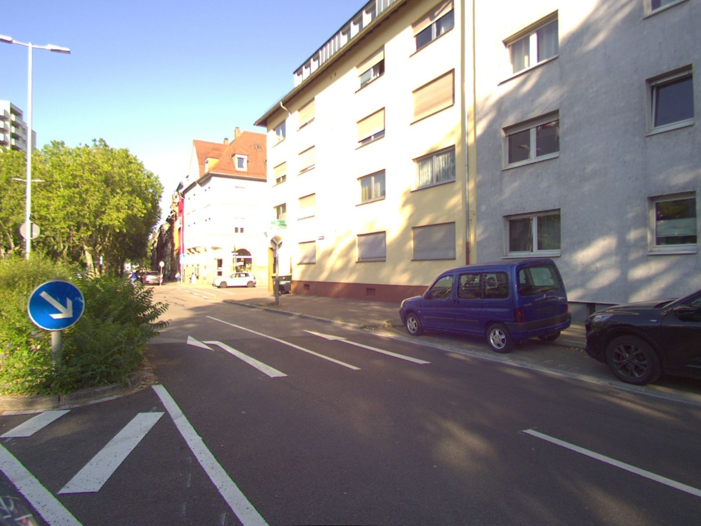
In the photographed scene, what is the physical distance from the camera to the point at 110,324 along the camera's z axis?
5232mm

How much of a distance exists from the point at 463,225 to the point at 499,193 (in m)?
1.85

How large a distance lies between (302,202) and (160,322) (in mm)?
20910

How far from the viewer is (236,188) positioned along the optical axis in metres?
47.3

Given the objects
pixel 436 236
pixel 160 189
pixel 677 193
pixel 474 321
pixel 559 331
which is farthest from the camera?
pixel 160 189

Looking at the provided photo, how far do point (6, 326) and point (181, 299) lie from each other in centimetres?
2238

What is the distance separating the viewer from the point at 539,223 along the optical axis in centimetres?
1351

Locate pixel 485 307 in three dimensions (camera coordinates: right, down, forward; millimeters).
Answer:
(2732, 879, 8999)

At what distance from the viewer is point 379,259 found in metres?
23.4

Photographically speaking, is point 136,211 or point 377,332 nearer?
point 377,332

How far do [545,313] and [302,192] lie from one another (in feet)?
66.2

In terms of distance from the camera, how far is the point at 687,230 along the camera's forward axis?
1024 centimetres

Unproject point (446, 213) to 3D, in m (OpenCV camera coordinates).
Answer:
(3.56, -1.79, 16.33)

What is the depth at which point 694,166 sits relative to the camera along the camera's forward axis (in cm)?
986

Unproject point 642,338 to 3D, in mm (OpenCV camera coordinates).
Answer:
(4190, 1049, 6431)

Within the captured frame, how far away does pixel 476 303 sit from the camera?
9.17 meters

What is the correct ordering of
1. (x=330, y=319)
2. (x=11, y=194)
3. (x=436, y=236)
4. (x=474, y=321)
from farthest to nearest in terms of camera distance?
(x=11, y=194), (x=436, y=236), (x=330, y=319), (x=474, y=321)

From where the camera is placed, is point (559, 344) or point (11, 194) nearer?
point (559, 344)

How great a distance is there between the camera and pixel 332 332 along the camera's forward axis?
1165 cm

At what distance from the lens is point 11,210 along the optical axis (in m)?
44.9

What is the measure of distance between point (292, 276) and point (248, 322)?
1432cm

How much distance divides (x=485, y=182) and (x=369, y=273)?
7.58 meters

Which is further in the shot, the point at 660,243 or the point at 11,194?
the point at 11,194
